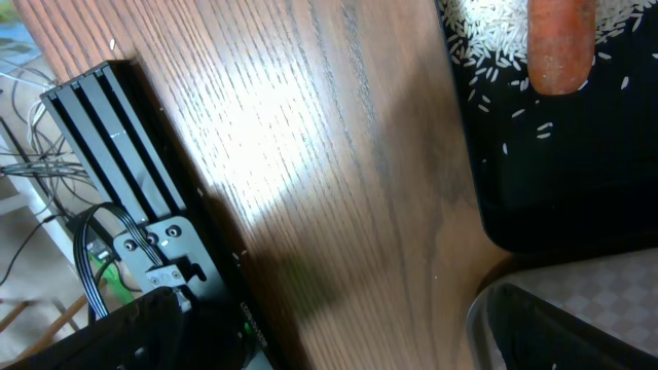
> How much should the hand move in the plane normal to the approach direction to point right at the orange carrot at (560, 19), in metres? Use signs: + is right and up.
(0.109, 0.074)
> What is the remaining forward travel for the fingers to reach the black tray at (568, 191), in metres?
0.114
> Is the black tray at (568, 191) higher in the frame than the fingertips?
yes
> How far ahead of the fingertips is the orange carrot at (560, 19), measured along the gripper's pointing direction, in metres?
0.104
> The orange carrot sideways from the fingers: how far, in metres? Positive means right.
0.109
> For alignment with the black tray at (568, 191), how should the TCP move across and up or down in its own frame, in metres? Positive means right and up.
(0.149, -0.022)
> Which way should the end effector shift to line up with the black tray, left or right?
right
